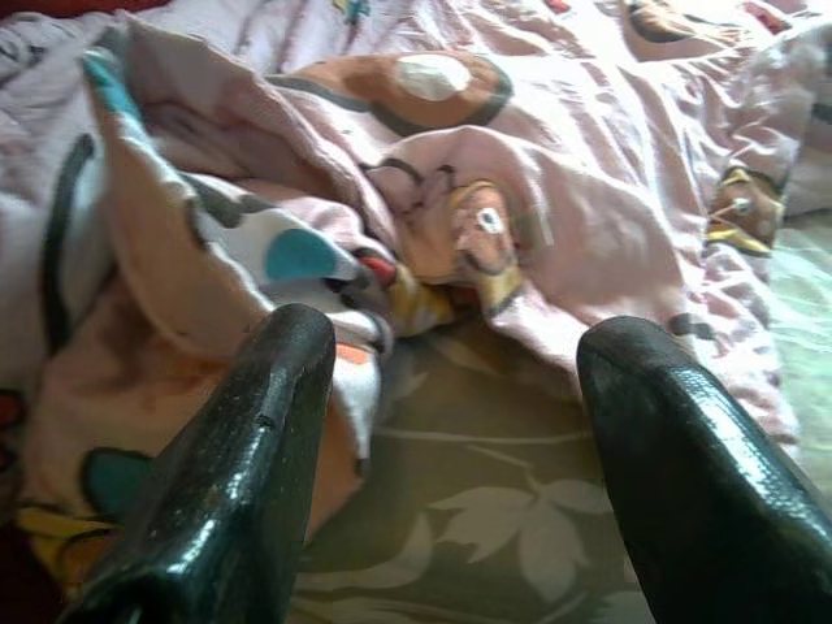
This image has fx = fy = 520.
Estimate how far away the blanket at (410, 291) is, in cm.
27.7
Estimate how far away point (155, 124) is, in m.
0.213
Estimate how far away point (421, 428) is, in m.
0.252
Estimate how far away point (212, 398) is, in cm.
6.9
